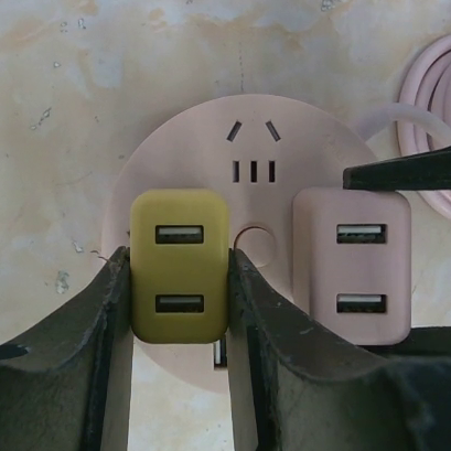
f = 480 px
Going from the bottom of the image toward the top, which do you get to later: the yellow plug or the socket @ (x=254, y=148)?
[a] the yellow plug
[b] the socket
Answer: b
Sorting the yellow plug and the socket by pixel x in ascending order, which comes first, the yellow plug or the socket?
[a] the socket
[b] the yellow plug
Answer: b
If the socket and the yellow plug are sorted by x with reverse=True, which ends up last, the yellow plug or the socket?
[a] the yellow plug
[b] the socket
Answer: a
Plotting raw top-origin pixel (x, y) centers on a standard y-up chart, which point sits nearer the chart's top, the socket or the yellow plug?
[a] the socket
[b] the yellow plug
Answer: b
